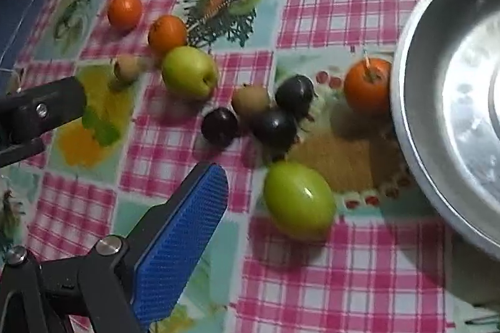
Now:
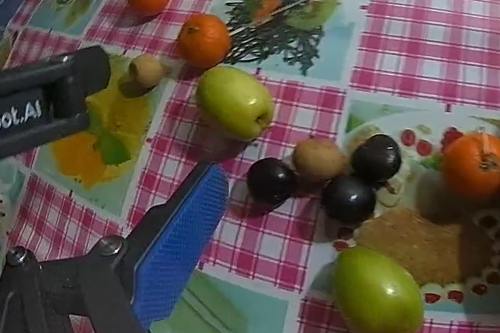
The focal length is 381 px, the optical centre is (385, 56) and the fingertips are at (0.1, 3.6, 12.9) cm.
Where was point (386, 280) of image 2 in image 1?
[303, 185]
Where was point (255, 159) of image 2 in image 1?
[208, 112]
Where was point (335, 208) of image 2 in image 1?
[263, 136]
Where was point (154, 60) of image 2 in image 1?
[133, 61]
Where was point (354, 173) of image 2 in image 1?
[278, 107]
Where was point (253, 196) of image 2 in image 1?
[208, 141]
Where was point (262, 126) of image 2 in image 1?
[211, 87]
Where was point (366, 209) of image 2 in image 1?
[288, 133]
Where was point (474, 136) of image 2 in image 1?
[362, 60]
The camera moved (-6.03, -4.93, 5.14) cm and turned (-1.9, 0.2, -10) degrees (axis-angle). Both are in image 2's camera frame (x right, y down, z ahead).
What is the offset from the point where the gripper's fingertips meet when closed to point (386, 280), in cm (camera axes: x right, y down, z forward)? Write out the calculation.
Match in image 1: (303, 185)
Lens distortion: too large to triangulate
Depth by eye ≈ 14.8 cm
Right of the camera ≈ 0.0 cm
Down from the camera ≈ 10.0 cm
From the fingertips = (right, down, depth) - fingertips = (0.0, 10.0, 14.8) - (0.1, 3.6, 12.9) = (-0.1, 6.4, 1.9) cm
Is that point where the fingertips would close? no
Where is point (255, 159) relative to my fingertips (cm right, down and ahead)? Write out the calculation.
Match in image 1: (208, 112)
Lens distortion: large, but it has little effect on this depth
With the camera's turn undone = (208, 112) rotated by (1.9, -0.2, 10) degrees = (201, 68)
Parallax in y = 68 - 159 = -91 px
Pixels from centre = 68 - 56 = 12 px
Depth = (focal length · move down - pixels from centre · move ahead) / parallax = (381 · (-4.93) - 12 · 5.14) / (-91) = (-1878.33 - 61.68) / (-91) = -1940.01 / (-91) = 21.3 cm
Right of the camera ≈ -7.8 cm
Down from the camera ≈ 6.2 cm
From the fingertips = (right, down, depth) - fingertips = (-7.8, 6.2, 21.3) - (0.1, 3.6, 12.9) = (-7.9, 2.6, 8.4) cm
Is that point where the fingertips would close? no
